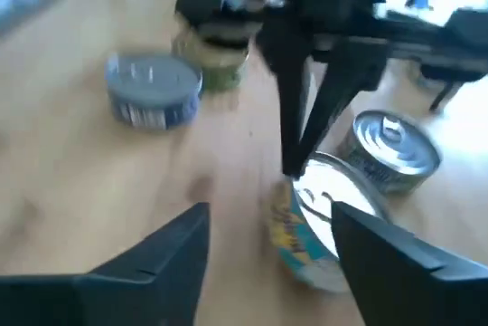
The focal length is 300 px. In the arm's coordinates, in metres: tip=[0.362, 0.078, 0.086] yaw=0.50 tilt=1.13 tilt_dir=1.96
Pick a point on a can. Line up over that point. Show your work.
Can: at (330, 182)
Spot straight below the gripper: (229, 302)
Error right in the image ≈ 0.051 m
Error up in the image ≈ 0.055 m
Image right, in the arm's axes = (cos(yaw), sin(yaw)) = (cos(0.50), sin(0.50)) = (0.878, 0.479)
Image up, in the arm's axes = (-sin(yaw), cos(yaw)) = (-0.479, 0.878)
Move = error right × image right + error up × image up = 0.051 × (0.878, 0.479) + 0.055 × (-0.479, 0.878) = (0.018, 0.073) m
Target = tip + move = (0.362, 0.078) + (0.018, 0.073) = (0.380, 0.151) m
Distance to move = √(0.018² + 0.073²) = 0.075 m
Lined up to begin with (within 0.02 m)? 0.075 ≥ 0.02, so no
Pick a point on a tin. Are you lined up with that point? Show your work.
Tin: at (154, 81)
Spot straight below the gripper: (229, 302)
Error right in the image ≈ -0.081 m
Error up in the image ≈ 0.171 m
Image right, in the arm's axes = (cos(yaw), sin(yaw)) = (cos(0.50), sin(0.50)) = (0.878, 0.479)
Image up, in the arm's axes = (-sin(yaw), cos(yaw)) = (-0.479, 0.878)
Move = error right × image right + error up × image up = -0.081 × (0.878, 0.479) + 0.171 × (-0.479, 0.878) = (-0.153, 0.111) m
Target = tip + move = (0.362, 0.078) + (-0.153, 0.111) = (0.209, 0.189) m
Distance to move = √((-0.153)² + 0.111²) = 0.189 m
Lined up (within 0.02 m)? 0.189 ≥ 0.02, so no
